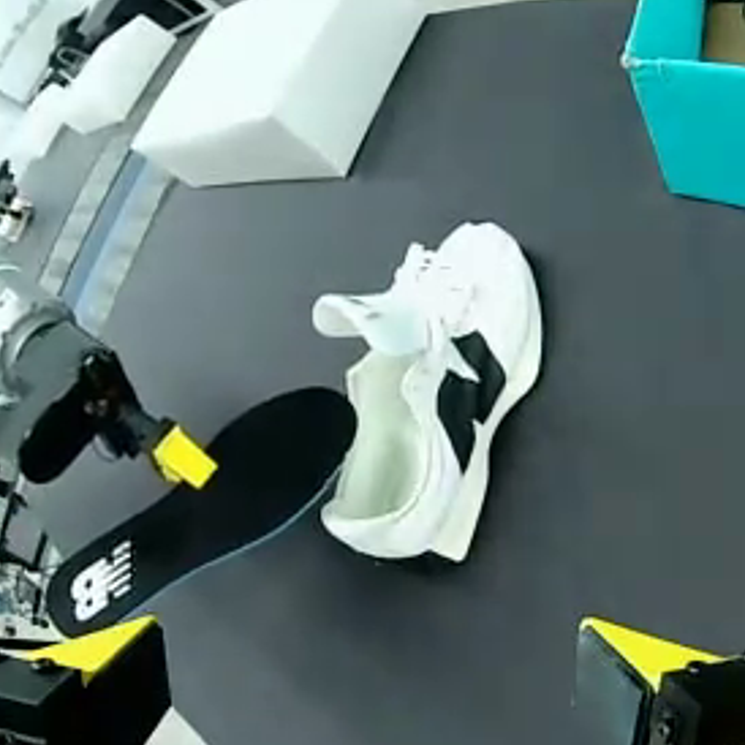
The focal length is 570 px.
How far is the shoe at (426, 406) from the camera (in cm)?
45.1
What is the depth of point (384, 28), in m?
0.618
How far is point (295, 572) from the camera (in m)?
0.547
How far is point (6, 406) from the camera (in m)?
0.384
